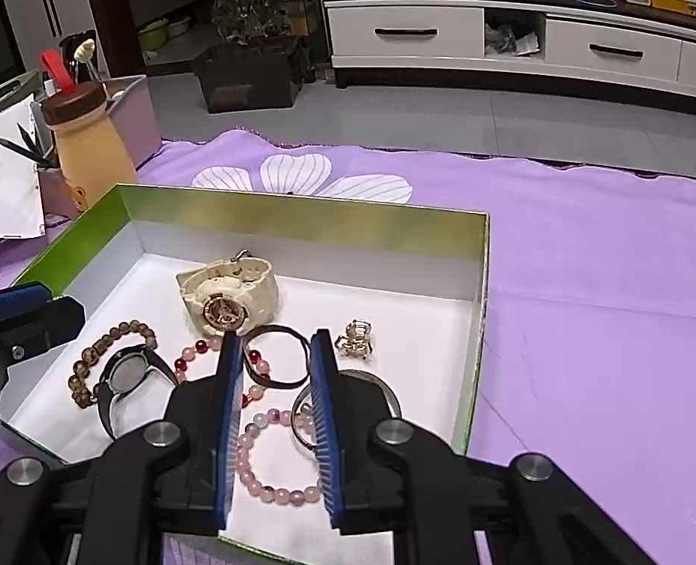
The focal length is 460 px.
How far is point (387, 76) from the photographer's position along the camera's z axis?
5.585 ft

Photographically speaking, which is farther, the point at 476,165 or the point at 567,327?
the point at 476,165

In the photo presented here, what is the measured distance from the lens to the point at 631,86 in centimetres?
146.5

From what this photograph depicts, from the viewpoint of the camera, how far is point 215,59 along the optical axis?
1588mm

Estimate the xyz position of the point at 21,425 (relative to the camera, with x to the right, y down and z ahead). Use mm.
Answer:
(-211, 104, 241)

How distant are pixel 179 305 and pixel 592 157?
1382 mm

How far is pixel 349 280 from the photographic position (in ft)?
1.053

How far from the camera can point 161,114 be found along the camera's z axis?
71.87 inches

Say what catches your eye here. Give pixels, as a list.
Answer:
- pink bead bracelet (275, 464)

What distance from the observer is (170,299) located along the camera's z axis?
327mm

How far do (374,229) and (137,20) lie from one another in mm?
3086

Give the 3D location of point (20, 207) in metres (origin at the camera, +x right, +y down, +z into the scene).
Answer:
(-0.321, -0.067, 0.369)

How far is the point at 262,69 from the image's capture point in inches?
62.59

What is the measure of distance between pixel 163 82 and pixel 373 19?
1.300 meters

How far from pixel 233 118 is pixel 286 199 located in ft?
5.090

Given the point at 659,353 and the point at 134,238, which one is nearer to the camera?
the point at 659,353

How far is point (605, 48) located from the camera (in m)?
1.376

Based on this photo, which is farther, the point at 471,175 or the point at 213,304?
the point at 471,175
